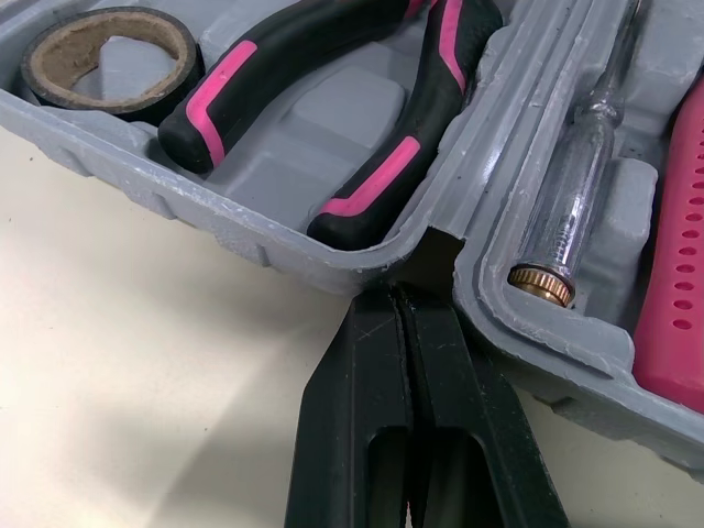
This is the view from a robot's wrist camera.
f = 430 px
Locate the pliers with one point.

x=407, y=143

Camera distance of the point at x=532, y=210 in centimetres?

9.0 centimetres

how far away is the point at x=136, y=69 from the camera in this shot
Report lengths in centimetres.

11.0 centimetres

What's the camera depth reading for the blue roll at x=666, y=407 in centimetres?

no blue roll visible

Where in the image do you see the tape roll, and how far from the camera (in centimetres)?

x=180, y=81, 10.3 centimetres

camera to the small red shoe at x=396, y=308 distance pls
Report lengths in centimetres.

not in view

